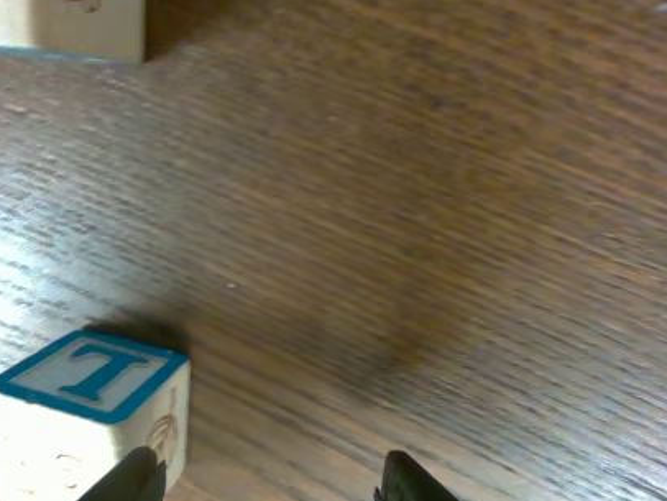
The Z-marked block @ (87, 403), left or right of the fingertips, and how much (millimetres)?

Something like 33 millimetres left.

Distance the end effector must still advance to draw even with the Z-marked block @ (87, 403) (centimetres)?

Close to 0.7 centimetres.

